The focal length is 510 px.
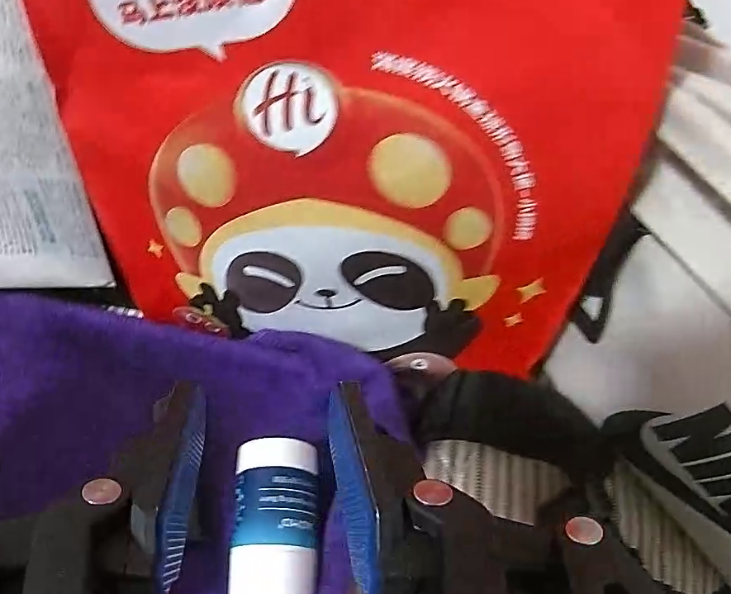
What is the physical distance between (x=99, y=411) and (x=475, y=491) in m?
0.20

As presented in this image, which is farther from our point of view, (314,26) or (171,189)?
(171,189)

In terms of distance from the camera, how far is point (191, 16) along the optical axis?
139mm

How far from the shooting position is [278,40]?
145mm

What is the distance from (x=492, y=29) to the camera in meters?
0.13

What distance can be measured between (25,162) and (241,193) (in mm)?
112

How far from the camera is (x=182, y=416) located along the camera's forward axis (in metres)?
0.10

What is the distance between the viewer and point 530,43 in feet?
0.44

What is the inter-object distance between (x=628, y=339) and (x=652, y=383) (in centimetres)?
2.3

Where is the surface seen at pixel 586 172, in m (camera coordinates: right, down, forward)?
(0.079, -0.042, 0.164)

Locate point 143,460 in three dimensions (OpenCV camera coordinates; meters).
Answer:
(-0.039, 0.030, 0.082)

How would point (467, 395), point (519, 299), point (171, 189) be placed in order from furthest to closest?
point (467, 395), point (519, 299), point (171, 189)

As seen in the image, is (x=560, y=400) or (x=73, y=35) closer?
(x=73, y=35)

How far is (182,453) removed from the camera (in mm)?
87

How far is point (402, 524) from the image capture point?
0.262ft

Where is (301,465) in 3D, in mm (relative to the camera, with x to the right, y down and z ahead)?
(-25, 72, 206)

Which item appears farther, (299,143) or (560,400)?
(560,400)

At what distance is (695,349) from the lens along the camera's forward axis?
172 mm

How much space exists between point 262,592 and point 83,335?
0.17m

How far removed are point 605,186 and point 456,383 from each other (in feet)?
0.39

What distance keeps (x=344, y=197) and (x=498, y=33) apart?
0.08 meters

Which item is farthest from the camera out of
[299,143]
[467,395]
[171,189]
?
[467,395]

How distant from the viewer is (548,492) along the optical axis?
23.6 cm
